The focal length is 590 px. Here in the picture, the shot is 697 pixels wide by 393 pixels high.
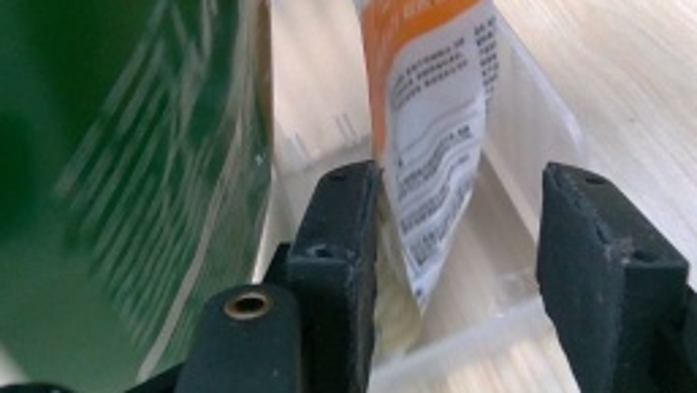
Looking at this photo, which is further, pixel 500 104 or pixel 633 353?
pixel 500 104

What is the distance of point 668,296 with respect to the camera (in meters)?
0.070

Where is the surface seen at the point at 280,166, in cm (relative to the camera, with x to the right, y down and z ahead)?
(-3.3, -1.5, 30.0)

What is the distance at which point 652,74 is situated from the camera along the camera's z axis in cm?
26.4

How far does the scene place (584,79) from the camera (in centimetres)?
27.5

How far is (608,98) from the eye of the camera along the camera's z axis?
0.869 ft

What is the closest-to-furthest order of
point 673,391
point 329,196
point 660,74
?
1. point 673,391
2. point 329,196
3. point 660,74

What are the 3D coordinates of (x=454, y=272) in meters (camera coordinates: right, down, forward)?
(0.044, 0.032, 0.245)

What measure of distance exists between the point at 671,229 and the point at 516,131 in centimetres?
7.4

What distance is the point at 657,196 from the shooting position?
0.233 meters

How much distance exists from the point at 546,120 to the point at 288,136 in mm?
147

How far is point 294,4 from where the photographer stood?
0.239m

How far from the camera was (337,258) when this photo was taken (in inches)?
2.99

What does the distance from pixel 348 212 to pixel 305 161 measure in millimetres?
216

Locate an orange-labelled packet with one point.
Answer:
[432, 44]

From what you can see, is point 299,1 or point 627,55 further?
point 627,55

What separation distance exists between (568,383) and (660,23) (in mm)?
185

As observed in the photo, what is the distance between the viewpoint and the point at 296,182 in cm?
29.7
